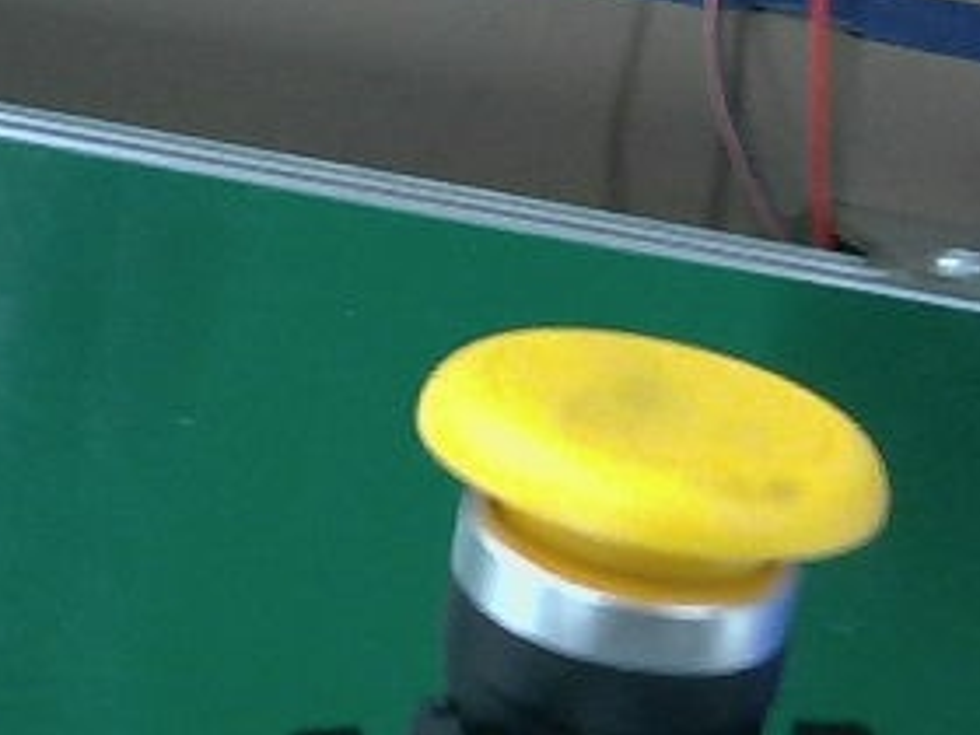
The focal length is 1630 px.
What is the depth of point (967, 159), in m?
0.30
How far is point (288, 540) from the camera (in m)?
0.24
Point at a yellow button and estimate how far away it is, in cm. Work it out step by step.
Location: (645, 463)
Endpoints: (417, 408), (879, 524)
Size in pixels = sqrt((879 - 417)^2 + (524 - 408)^2) = 476 px
Physical size ≈ 4.2 cm
Depth = focal length * physical size / size in pixels = 1630 * 4.2 / 476 = 14.4 cm
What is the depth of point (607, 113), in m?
0.30
